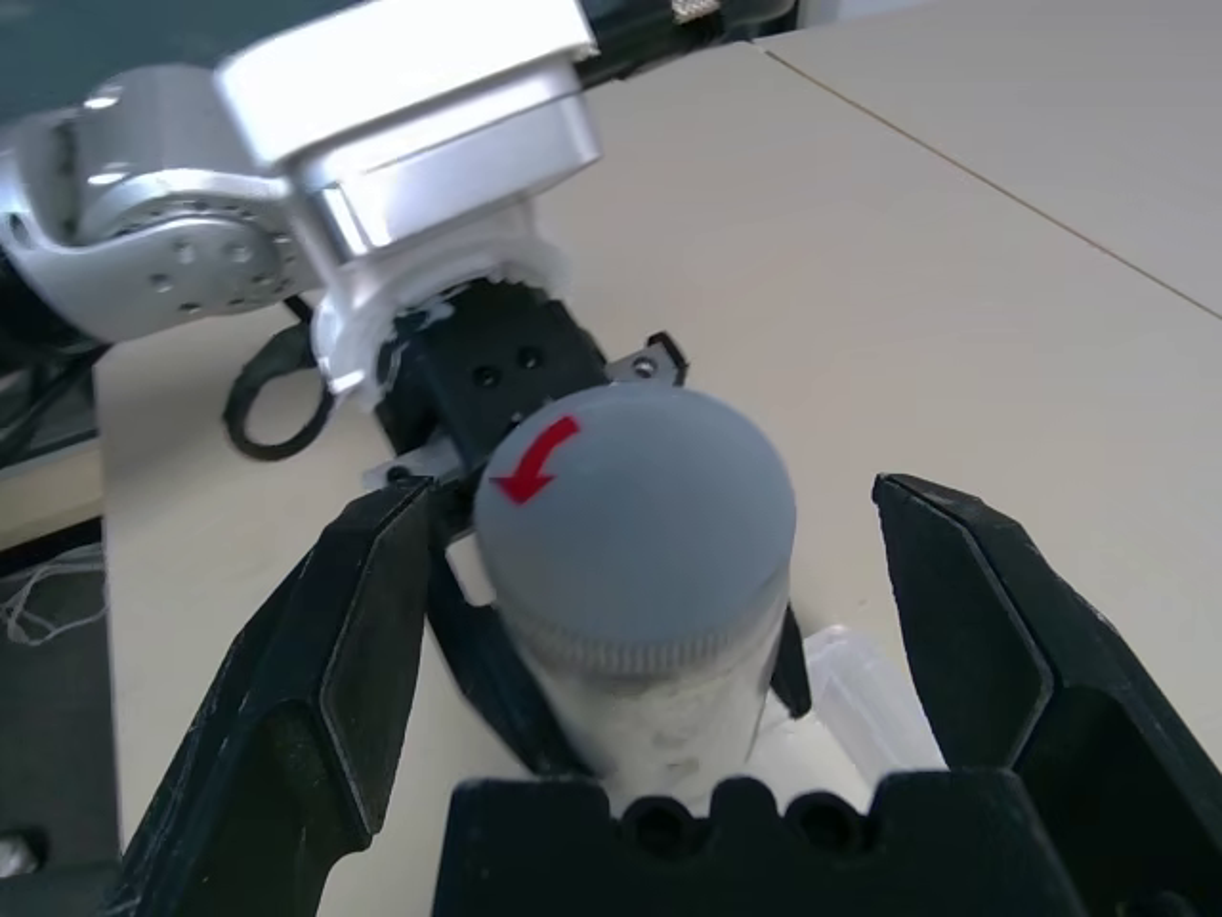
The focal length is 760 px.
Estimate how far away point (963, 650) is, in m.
0.10
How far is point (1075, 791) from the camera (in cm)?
7.8
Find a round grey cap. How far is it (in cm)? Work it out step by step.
Position in the image: (638, 516)
Edge pixels: (476, 528), (795, 528)
Size in pixels = 795 − 476 = 319 px
True size ≈ 5.0 cm
Depth = focal length × true size ÷ size in pixels = 760 × 5.0 ÷ 319 = 11.9 cm
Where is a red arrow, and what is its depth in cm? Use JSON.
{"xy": [527, 478], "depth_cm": 12.5}
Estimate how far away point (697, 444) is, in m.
0.13
